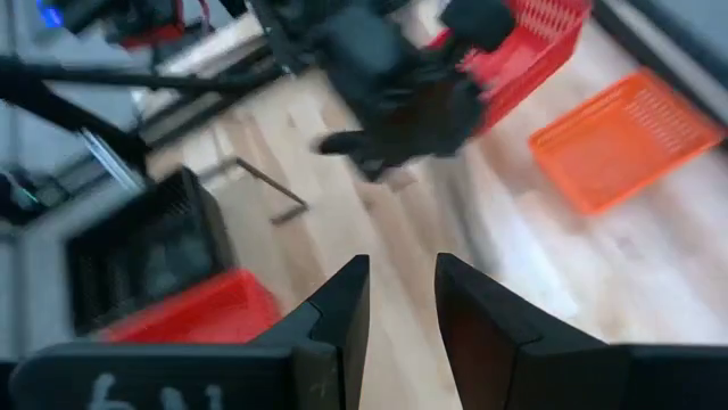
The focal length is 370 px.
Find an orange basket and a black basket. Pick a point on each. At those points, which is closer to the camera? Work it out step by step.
Orange basket: pixel (635, 131), depth ≈ 44.7 cm
Black basket: pixel (155, 248), depth ≈ 38.4 cm
Depths: 38.4 < 44.7
Answer: black basket
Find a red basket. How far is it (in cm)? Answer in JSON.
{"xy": [547, 29], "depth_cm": 39.0}
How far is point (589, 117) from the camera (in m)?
0.444
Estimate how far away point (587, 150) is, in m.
0.456
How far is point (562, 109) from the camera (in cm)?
48.4
